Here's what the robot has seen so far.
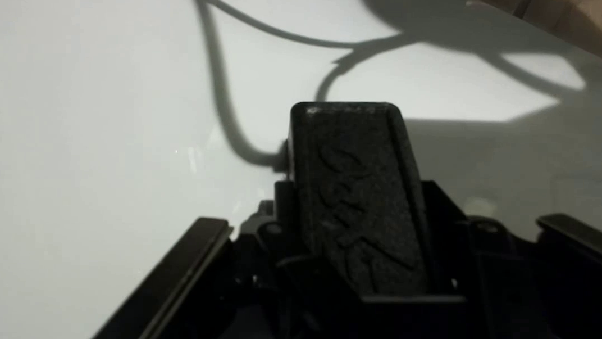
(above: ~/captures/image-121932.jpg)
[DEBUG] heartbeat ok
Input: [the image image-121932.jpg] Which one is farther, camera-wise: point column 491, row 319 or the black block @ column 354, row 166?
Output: the black block @ column 354, row 166
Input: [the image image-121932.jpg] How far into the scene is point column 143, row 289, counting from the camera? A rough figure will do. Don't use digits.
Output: nine centimetres
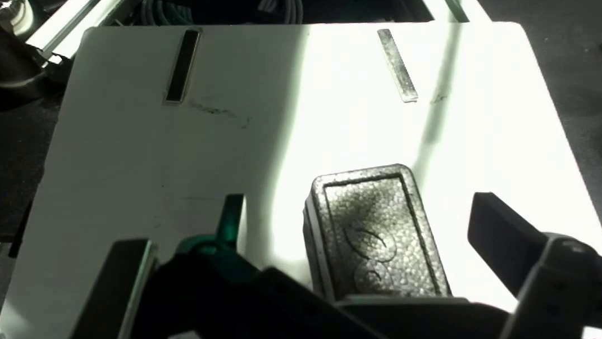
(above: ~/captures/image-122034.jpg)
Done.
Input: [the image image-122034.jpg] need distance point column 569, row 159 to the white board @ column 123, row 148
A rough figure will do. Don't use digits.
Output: twenty-five centimetres
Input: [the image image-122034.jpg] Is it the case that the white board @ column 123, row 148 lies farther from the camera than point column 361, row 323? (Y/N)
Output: Y
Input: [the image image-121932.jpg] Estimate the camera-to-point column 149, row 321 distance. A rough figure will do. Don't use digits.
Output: eight centimetres
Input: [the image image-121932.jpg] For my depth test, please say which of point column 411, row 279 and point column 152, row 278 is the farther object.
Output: point column 411, row 279
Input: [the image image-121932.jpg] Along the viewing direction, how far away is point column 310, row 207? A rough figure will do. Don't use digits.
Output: fourteen centimetres
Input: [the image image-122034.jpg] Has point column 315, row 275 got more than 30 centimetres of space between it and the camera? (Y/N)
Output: N
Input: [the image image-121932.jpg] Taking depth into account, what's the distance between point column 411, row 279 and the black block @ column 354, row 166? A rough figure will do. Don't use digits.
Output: five centimetres
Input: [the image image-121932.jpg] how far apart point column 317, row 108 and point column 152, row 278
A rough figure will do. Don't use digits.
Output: ten centimetres
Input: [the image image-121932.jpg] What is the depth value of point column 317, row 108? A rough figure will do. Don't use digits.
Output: seventeen centimetres
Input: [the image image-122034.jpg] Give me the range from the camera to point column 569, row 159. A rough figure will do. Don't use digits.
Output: twenty-four centimetres
